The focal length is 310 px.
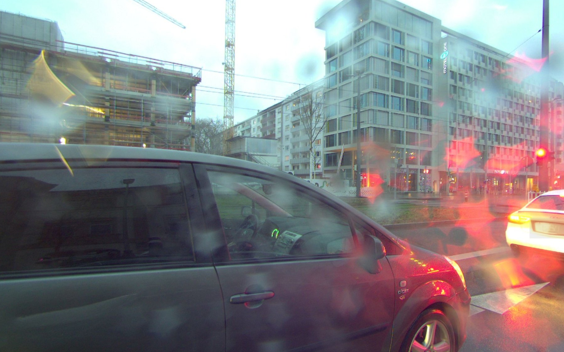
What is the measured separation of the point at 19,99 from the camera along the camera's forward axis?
35343 mm

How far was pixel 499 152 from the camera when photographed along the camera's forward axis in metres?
72.8

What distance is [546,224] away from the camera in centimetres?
509

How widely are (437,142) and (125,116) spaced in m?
58.5

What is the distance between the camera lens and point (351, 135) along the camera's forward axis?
5904 cm

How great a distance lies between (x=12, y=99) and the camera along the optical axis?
35.1 metres

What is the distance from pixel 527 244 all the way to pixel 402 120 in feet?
191

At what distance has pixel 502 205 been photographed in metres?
5.69

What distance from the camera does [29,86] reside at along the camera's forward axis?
30.5m

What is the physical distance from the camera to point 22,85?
35570 millimetres

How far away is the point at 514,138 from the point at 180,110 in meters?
79.4

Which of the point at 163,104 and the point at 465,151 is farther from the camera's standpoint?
the point at 465,151

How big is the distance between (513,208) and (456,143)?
67.7 meters

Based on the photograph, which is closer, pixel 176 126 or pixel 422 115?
pixel 176 126

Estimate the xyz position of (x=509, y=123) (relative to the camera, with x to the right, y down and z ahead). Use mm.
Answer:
(56372, -12545, 74915)

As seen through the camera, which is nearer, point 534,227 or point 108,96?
point 534,227

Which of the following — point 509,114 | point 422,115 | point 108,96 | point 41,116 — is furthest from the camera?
point 509,114

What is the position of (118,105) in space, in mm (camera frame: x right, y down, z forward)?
(-23843, -9996, 45289)

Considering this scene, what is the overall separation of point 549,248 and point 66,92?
158 ft

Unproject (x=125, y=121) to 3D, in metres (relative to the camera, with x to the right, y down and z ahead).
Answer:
(-20.43, -6.91, 40.48)

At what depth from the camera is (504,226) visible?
224 inches

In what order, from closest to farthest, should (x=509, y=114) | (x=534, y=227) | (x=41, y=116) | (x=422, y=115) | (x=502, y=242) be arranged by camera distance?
(x=534, y=227)
(x=502, y=242)
(x=41, y=116)
(x=422, y=115)
(x=509, y=114)

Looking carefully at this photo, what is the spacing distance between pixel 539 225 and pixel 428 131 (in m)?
64.0
